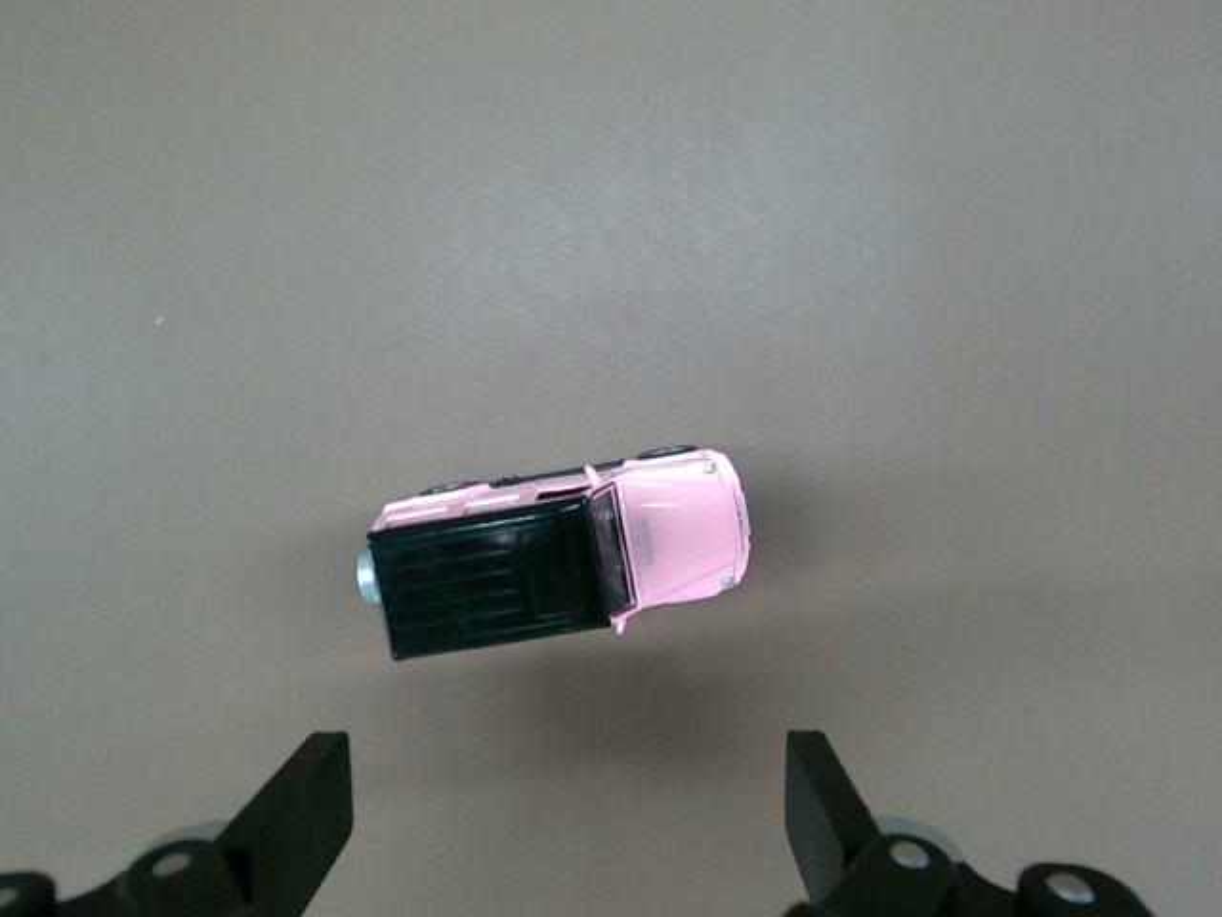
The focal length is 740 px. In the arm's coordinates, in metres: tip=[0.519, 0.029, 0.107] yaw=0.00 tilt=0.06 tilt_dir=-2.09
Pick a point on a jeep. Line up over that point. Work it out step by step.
Jeep: at (554, 556)
Spot straight below the gripper: (591, 632)
Gap right in the picture ≈ -0.011 m
Gap up in the picture ≈ 0.025 m
Picture right, in the arm's axes = (cos(yaw), sin(yaw)) = (cos(0.00), sin(0.00)) = (1.000, 0.000)
Picture up, in the arm's axes = (-sin(yaw), cos(yaw)) = (0.000, 1.000)
Move = gap right × picture right + gap up × picture up = -0.011 × (1.000, 0.000) + 0.025 × (0.000, 1.000) = (-0.011, 0.025) m
New position = tip + move = (0.519, 0.029) + (-0.011, 0.025) = (0.508, 0.054) m
Length of the move = √((-0.011)² + 0.025²) = 0.027 m
Already lined up (within 0.02 m)? 0.027 ≥ 0.02, so no
